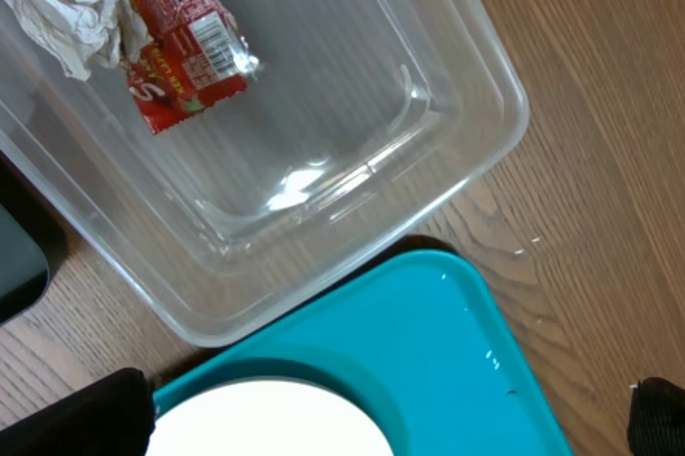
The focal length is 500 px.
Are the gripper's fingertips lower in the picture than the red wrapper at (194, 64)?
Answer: Yes.
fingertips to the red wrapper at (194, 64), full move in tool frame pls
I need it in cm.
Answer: Move 10.3 centimetres to the left, 3.0 centimetres up and 19.9 centimetres forward.
